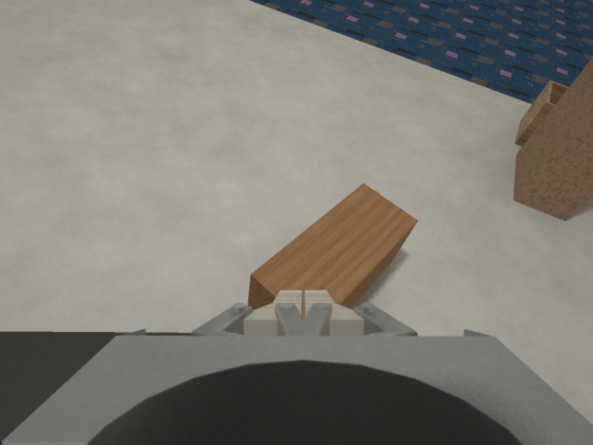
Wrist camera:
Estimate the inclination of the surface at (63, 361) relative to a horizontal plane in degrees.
0

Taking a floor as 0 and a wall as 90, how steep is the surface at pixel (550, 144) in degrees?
90

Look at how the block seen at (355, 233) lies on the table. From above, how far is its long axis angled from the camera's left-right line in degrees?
48

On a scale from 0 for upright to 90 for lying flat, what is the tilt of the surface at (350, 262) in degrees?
90

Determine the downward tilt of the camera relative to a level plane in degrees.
50

